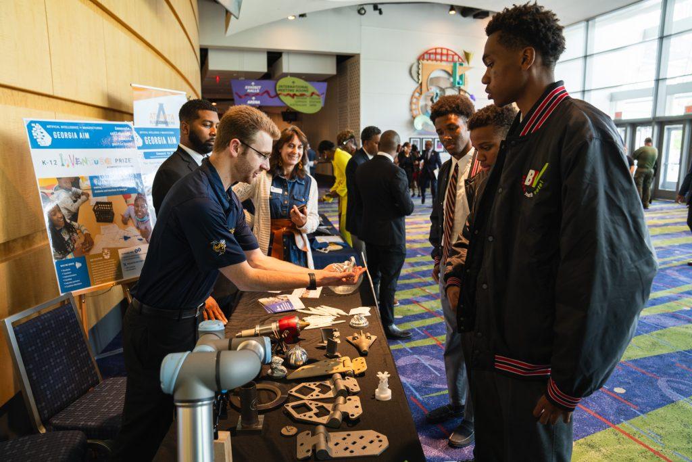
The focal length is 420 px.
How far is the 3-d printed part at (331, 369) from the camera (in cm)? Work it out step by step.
Edges: (290, 372), (367, 368)
Real span ≈ 27.6 cm
Span in the image = √((367 - 290)² + (372 - 368)²) = 77 px
Depth = focal length × real span / span in the image = 420 × 27.6 / 77 = 150.5 cm
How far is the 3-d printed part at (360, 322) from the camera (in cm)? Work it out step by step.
Edges: (349, 322), (368, 322)
Real span ≈ 8.9 cm
Span in the image = 368 - 349 = 19 px
Depth = focal length × real span / span in the image = 420 × 8.9 / 19 = 196.7 cm
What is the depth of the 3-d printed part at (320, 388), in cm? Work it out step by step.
Edges: (288, 393), (358, 382)
Real span ≈ 23.3 cm
Span in the image = √((358 - 288)² + (393 - 382)²) = 71 px
Depth = focal length × real span / span in the image = 420 × 23.3 / 71 = 137.8 cm
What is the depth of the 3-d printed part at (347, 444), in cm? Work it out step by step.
Edges: (296, 442), (389, 442)
Real span ≈ 24.6 cm
Span in the image = 389 - 296 = 93 px
Depth = focal length × real span / span in the image = 420 × 24.6 / 93 = 111.1 cm
